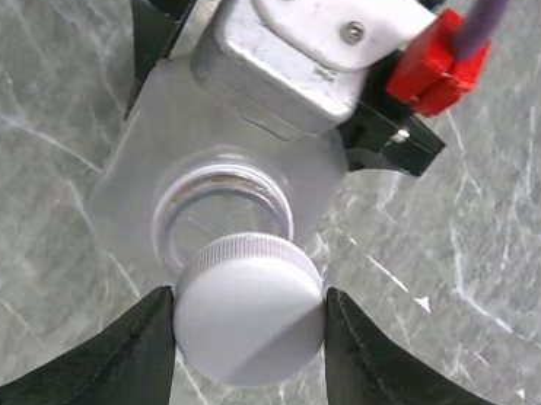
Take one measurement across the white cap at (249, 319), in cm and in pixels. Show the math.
True size ≈ 4.2 cm
Edges: (249, 233), (249, 385)
Size in the image = 385 − 233 = 152 px
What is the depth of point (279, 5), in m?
0.137
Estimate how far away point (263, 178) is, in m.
0.161
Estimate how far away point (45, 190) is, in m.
0.374
